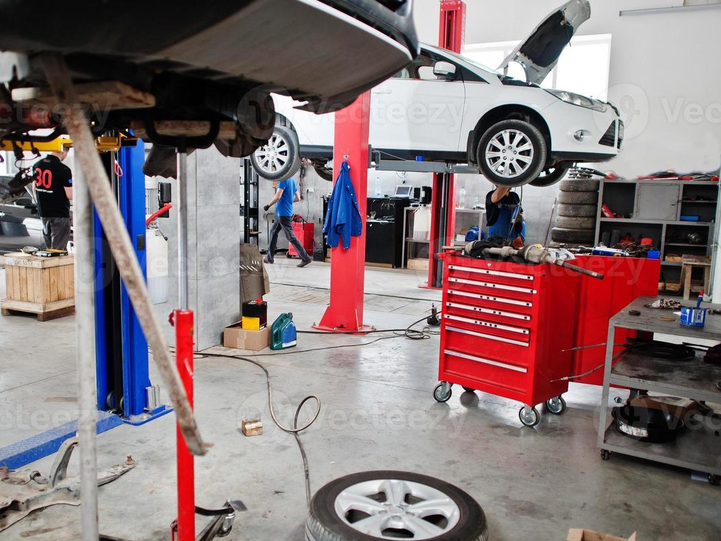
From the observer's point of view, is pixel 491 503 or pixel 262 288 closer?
pixel 491 503

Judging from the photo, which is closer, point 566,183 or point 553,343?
point 553,343

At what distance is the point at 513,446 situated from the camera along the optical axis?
3.51 metres

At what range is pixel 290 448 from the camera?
129 inches

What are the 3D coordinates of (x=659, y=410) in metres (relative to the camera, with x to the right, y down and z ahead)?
(1.64, 0.77, 3.55)

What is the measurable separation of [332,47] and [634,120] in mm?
10448

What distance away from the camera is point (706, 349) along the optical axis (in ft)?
12.2

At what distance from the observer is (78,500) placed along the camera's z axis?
8.50 feet

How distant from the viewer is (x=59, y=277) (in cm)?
621

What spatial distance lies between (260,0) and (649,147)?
34.9ft

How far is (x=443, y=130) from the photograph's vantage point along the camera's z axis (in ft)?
20.4

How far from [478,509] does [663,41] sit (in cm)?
1038

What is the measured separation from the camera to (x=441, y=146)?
626 cm

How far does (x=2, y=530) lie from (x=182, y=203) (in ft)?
10.0

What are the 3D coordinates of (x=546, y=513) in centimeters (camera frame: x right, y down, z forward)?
(81, 106, 277)

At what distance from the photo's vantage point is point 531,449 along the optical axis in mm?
3492

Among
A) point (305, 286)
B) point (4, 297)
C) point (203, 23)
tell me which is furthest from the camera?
point (305, 286)

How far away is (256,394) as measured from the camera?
4145 mm

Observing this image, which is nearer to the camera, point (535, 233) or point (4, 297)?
point (4, 297)

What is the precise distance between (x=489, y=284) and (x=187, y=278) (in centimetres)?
252

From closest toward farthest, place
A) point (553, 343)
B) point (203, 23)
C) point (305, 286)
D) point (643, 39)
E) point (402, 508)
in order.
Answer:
point (203, 23) → point (402, 508) → point (553, 343) → point (305, 286) → point (643, 39)

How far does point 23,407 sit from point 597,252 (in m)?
4.05

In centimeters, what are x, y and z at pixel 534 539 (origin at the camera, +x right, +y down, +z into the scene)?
(70, 108, 254)
